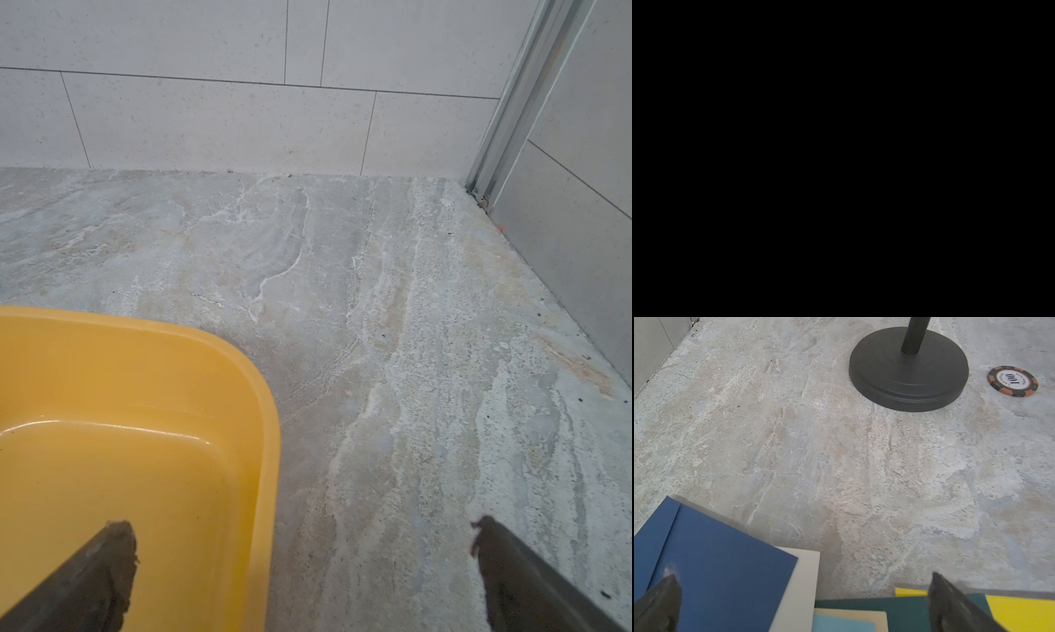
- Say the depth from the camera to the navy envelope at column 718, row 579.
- 14.9 centimeters
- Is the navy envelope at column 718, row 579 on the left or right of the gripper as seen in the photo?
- left
